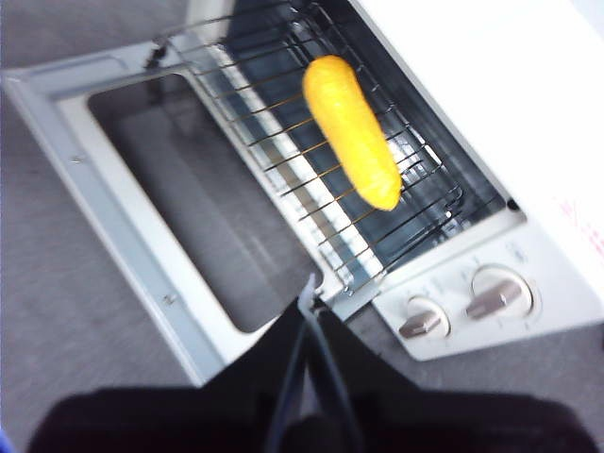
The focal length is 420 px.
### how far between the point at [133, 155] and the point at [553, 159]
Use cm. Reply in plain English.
Taking depth into account, the point at [133, 155] and the point at [553, 159] are 31.9 centimeters apart.

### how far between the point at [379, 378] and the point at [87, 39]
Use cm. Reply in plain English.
Taking depth into account, the point at [379, 378] and the point at [87, 39] are 43.7 centimeters apart.

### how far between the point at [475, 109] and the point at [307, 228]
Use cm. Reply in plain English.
Taking depth into account, the point at [475, 109] and the point at [307, 228] are 18.5 centimeters apart.

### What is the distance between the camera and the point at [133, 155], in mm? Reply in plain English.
Relative to the camera, the point at [133, 155] sits at a depth of 371 millimeters.

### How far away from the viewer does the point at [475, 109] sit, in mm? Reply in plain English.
The depth of the point at [475, 109] is 235 millimeters.

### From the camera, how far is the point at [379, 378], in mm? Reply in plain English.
Looking through the camera, the point at [379, 378] is about 83 millimeters away.

